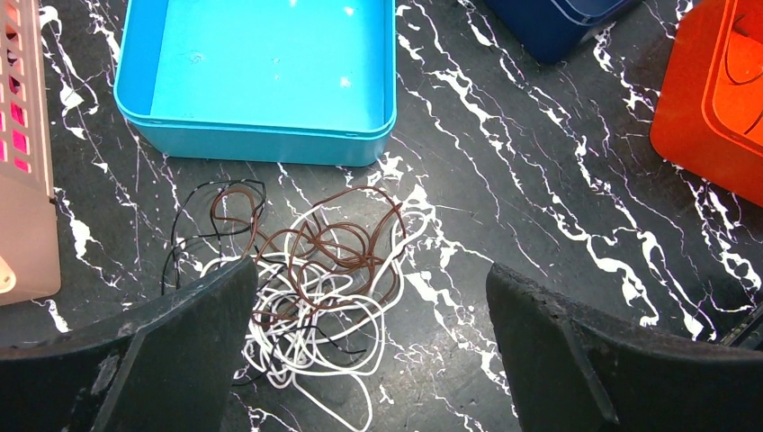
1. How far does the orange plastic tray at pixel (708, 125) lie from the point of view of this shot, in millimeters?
about 311 millimetres
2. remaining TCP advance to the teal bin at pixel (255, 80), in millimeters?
about 208 millimetres
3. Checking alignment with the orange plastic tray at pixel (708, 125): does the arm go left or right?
right
